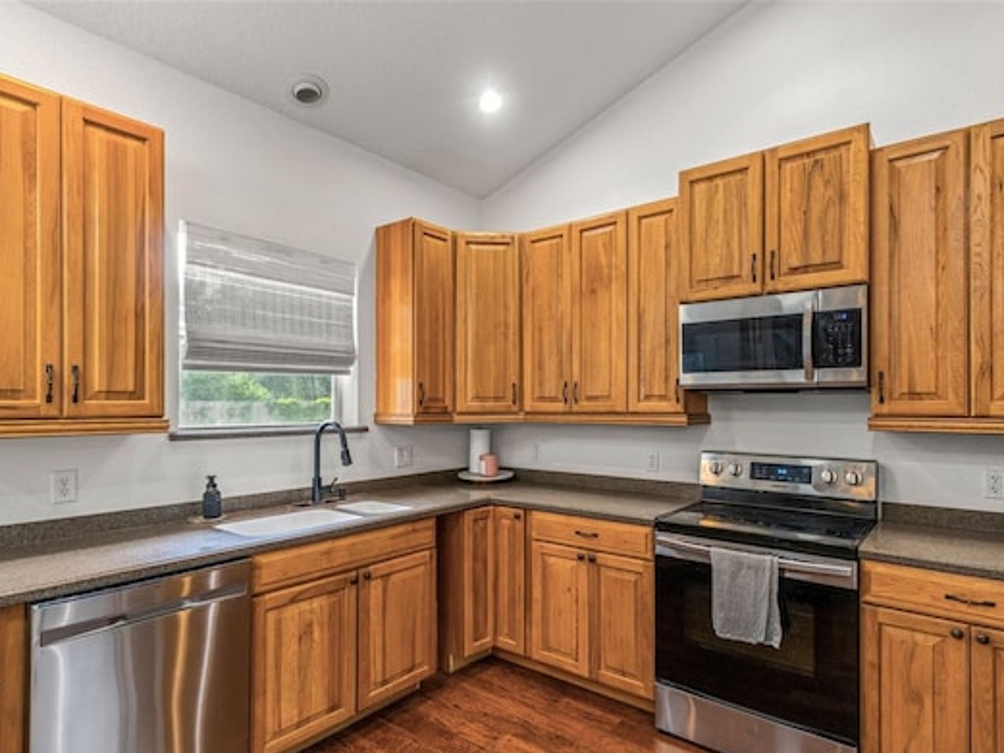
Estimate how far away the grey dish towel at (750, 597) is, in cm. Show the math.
Edge pixels: (746, 551), (747, 644)
Real span ≈ 36.5 cm
Apparent span = √((747 - 746)² + (644 - 551)²) = 93 px
Focal length ≈ 580 px
Distance from the camera = focal length · real span / apparent span = 580 · 36.5 / 93 = 227.6 cm
